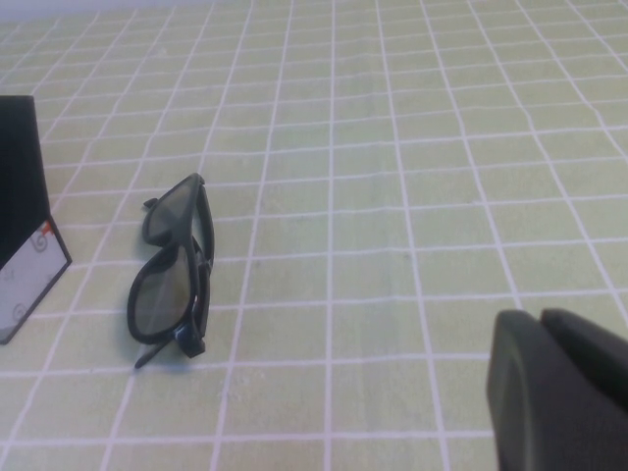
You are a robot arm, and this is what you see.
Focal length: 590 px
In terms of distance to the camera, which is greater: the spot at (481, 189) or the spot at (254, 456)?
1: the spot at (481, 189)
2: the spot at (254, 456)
1

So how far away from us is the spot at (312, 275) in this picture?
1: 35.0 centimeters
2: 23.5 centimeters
1

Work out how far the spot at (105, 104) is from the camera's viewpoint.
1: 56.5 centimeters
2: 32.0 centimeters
1

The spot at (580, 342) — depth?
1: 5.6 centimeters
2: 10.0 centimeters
2

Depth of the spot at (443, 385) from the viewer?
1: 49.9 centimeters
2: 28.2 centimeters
2

